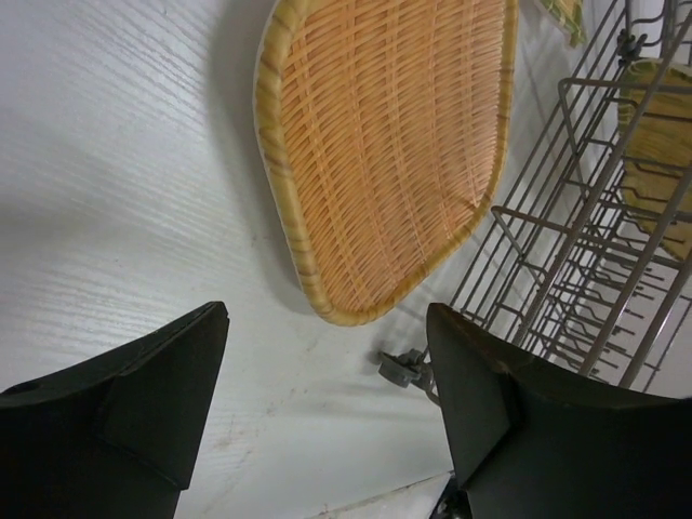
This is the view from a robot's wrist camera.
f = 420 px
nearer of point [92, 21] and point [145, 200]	point [92, 21]
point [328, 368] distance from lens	29.9 centimeters
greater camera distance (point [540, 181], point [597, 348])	point [540, 181]
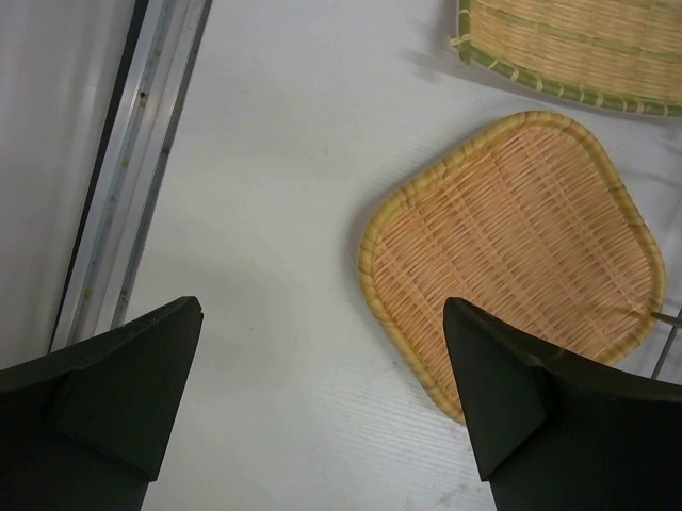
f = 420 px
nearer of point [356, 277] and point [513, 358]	point [513, 358]
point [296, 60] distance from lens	28.6 centimeters
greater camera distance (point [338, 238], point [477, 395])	point [338, 238]
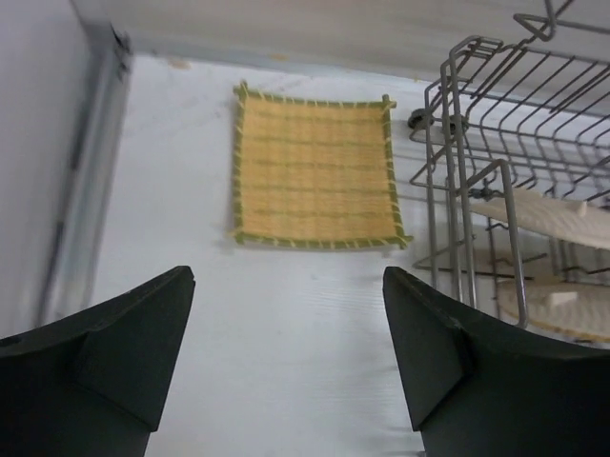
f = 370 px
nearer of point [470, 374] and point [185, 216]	point [470, 374]
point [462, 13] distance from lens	46.4 centimeters
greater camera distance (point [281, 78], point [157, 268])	point [281, 78]
